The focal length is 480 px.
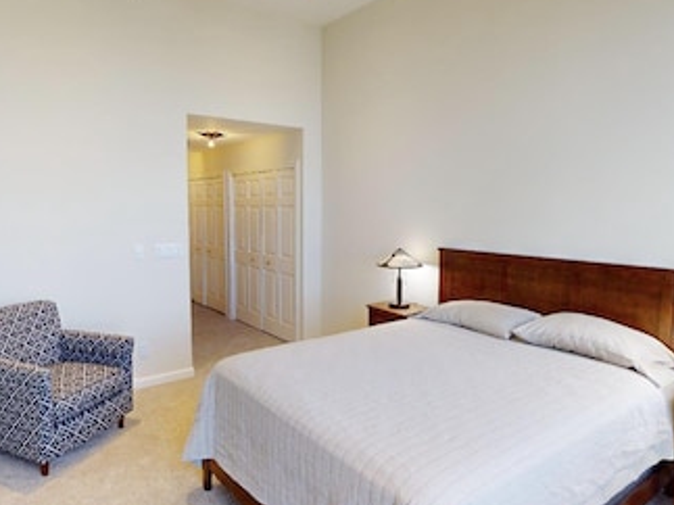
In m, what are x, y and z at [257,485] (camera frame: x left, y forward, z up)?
(0.36, 2.09, -1.01)

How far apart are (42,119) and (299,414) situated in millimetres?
2864

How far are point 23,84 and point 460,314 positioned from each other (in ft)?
11.2

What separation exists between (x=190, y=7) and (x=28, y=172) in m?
1.91

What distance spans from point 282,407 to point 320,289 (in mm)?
3122

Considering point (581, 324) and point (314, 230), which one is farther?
point (314, 230)

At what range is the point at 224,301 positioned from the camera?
6505 mm

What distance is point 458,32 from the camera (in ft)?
12.0

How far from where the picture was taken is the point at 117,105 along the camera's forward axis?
11.7 ft

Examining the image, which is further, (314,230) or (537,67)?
(314,230)

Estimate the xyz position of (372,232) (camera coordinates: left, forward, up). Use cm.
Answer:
(-29, 452, 19)

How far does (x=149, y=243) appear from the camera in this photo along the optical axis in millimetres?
3877

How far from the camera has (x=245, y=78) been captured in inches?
169

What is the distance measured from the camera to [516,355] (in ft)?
8.89

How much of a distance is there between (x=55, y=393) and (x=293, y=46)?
3.66 m

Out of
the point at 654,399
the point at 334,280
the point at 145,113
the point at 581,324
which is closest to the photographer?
the point at 654,399

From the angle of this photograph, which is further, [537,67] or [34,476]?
[537,67]

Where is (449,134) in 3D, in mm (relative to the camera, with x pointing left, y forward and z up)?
(-835, 3790, 916)

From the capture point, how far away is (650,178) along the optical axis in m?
2.81

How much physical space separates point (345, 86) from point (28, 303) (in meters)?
3.31

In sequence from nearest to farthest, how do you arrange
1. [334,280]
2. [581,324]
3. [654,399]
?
[654,399]
[581,324]
[334,280]

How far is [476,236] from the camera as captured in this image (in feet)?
12.1

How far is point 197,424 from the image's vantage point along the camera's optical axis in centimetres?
247
